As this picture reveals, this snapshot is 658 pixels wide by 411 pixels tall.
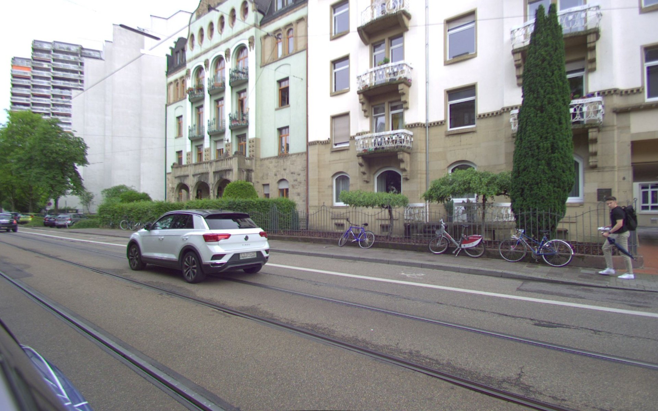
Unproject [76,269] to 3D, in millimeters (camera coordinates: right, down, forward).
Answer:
(-6388, 1643, 8824)

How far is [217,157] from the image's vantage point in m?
29.7

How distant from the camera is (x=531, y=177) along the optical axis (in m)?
9.93

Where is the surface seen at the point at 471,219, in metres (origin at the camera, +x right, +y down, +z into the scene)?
(5.90, 0.57, 13.72)

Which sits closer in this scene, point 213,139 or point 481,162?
point 481,162

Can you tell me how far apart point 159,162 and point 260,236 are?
3941 centimetres

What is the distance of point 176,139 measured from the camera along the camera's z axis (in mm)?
34284

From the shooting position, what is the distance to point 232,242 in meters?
6.21

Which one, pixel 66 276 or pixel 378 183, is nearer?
pixel 66 276

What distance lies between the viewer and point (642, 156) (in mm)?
13020

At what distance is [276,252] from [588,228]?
1294cm

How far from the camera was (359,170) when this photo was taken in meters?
20.0

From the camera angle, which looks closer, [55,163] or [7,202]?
[55,163]

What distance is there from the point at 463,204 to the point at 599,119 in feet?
19.2

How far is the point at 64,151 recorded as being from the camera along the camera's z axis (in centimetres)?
3844

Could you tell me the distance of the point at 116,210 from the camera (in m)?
28.1

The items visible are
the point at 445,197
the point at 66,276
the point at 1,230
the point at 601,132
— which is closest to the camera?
the point at 66,276

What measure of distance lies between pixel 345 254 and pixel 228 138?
1960cm

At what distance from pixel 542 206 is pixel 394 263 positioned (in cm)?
447

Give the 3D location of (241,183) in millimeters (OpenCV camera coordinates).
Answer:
(-5012, -1230, 20691)

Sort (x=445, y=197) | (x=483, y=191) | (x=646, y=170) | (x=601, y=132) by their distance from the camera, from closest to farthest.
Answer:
1. (x=483, y=191)
2. (x=445, y=197)
3. (x=601, y=132)
4. (x=646, y=170)

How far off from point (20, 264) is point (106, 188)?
45.6 metres

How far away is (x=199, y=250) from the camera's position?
6757mm
